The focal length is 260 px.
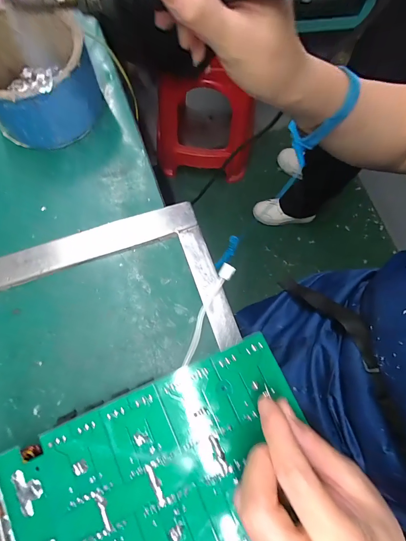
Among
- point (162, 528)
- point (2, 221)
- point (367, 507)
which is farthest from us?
point (2, 221)

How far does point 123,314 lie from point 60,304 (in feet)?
0.212

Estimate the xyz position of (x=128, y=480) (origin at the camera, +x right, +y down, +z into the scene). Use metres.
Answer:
(-0.053, 0.149, 0.166)

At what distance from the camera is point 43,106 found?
272 mm

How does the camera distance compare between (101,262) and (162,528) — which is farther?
(101,262)

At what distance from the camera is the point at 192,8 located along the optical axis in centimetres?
17.4

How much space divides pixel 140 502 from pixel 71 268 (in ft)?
0.708

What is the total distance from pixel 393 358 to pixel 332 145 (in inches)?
9.12

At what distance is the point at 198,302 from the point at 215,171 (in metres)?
1.009

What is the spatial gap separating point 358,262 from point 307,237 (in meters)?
0.242

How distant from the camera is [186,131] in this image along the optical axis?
127.5 centimetres

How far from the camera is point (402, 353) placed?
193 mm

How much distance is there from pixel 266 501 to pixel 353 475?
0.063m

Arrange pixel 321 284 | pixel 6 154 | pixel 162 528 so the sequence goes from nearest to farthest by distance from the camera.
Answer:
pixel 162 528
pixel 6 154
pixel 321 284

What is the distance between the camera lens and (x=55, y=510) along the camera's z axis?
0.519 ft

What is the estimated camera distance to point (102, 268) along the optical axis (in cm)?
27.5

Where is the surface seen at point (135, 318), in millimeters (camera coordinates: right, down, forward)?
(-69, 52, 260)

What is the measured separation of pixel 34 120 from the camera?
28.0 cm

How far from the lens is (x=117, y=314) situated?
10.26 inches

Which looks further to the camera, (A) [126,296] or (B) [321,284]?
(B) [321,284]

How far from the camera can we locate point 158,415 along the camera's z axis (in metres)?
0.181

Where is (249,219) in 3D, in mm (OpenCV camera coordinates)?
(191, -193, 1158)

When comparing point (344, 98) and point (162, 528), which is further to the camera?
point (344, 98)
